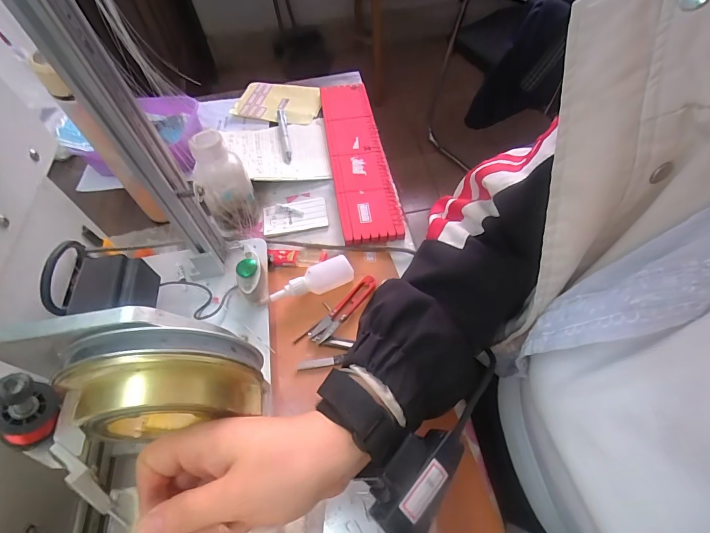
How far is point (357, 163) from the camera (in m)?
0.559
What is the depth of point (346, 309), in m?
0.425
